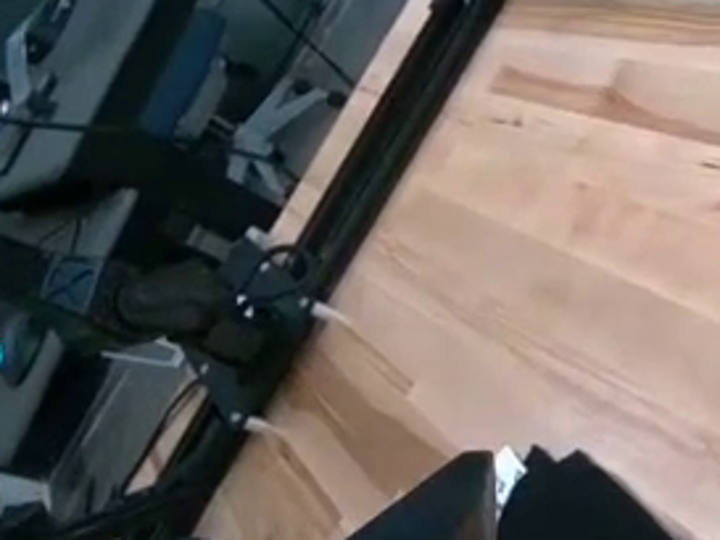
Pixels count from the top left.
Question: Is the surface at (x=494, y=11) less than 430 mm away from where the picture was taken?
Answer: No

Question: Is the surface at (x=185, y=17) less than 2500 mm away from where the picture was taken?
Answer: Yes

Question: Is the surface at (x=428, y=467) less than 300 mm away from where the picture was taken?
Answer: No

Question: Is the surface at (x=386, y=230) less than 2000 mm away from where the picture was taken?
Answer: Yes

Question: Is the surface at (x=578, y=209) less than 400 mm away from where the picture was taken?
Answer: No

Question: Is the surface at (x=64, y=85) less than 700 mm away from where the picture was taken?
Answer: No

